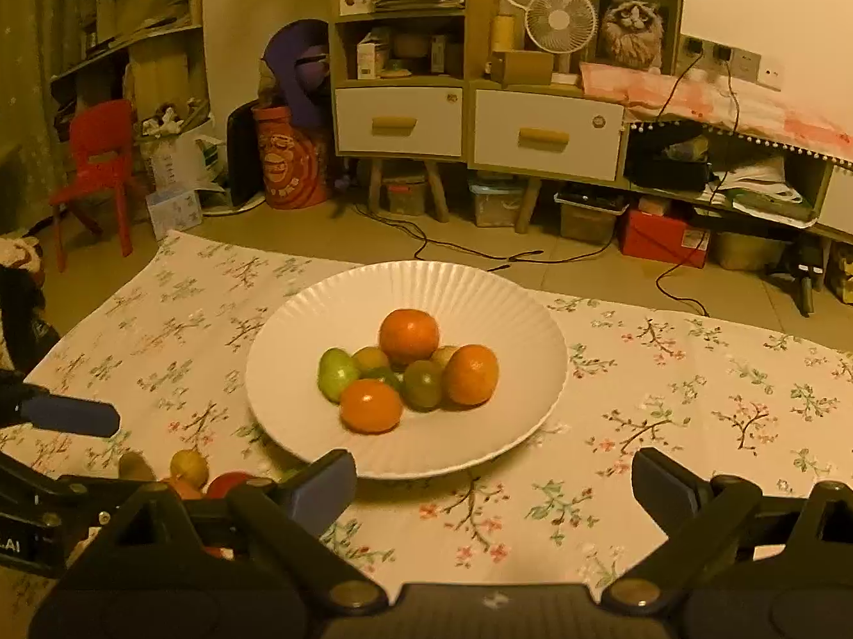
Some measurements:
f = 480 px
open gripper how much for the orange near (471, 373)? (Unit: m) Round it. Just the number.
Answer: 0.03
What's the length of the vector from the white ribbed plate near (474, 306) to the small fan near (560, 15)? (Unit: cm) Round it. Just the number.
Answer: 103
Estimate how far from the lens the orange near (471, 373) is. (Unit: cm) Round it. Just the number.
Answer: 28
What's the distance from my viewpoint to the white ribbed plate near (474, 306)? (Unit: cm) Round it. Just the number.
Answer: 36
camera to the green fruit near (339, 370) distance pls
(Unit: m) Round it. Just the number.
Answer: 0.29
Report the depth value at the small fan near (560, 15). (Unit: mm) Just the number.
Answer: 985
